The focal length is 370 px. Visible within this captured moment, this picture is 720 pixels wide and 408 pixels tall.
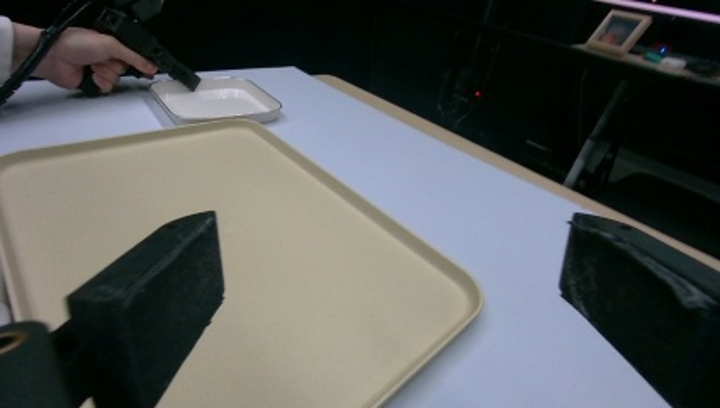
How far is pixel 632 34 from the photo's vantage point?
3.565 feet

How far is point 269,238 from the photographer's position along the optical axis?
0.314m

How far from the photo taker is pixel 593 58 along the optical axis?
41.62 inches

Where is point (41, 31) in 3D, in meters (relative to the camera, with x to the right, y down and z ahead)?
(-0.367, -0.199, 0.424)

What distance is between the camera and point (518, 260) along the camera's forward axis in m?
0.346

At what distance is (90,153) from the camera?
0.376 metres

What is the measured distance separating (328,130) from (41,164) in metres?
0.321

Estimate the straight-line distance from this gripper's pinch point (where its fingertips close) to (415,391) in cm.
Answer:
15.6

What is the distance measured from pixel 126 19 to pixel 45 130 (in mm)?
165

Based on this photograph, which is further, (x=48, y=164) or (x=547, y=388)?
(x=48, y=164)

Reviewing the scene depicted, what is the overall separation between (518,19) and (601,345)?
5.651 feet

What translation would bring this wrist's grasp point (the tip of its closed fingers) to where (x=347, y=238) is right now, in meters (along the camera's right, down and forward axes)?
(-0.020, 0.025, 0.217)

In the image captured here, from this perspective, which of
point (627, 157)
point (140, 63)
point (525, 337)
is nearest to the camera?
point (525, 337)

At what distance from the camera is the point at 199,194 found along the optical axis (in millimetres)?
349

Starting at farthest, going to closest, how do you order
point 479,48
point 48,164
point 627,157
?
point 479,48 → point 627,157 → point 48,164

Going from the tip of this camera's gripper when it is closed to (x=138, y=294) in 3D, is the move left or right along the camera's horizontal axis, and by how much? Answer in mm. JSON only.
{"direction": "left", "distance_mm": 44}

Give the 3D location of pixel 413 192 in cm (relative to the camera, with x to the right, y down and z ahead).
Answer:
(6.1, -1.2, 42.0)

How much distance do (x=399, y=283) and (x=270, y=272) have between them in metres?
0.101

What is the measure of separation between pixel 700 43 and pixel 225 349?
6.078 feet

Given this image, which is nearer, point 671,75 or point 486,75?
point 671,75

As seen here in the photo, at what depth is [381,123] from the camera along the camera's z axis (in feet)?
1.894

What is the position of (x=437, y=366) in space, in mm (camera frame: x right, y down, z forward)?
(51, 106, 240)

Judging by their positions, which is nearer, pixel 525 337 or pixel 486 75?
pixel 525 337

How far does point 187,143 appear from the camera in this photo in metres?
0.426

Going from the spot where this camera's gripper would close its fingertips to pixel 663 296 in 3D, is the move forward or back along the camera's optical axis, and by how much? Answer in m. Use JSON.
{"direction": "back", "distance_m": 0.049}

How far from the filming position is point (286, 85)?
661 millimetres

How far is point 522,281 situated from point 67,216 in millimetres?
385
